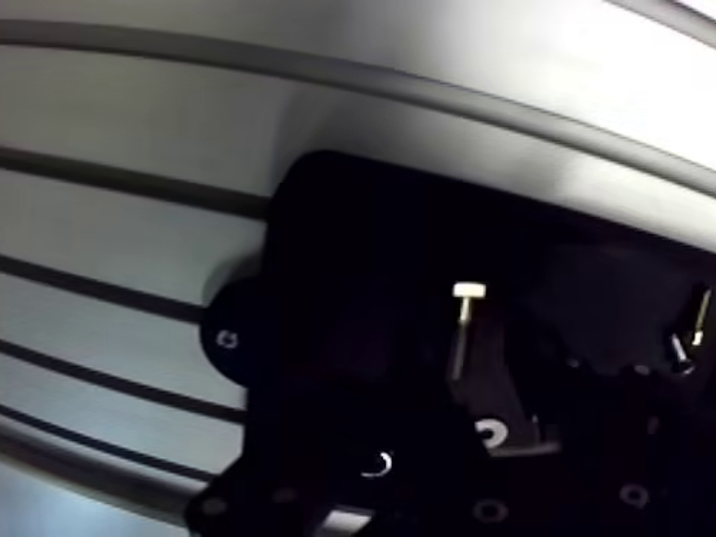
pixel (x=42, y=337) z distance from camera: 222 mm.
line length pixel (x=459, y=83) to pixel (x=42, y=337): 207 mm.
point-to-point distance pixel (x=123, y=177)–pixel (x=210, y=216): 38 mm.
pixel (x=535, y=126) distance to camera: 166 mm.
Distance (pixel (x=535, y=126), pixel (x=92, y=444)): 259 mm.
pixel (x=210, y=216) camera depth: 187 mm.
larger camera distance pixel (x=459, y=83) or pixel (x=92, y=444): Pixel (x=92, y=444).
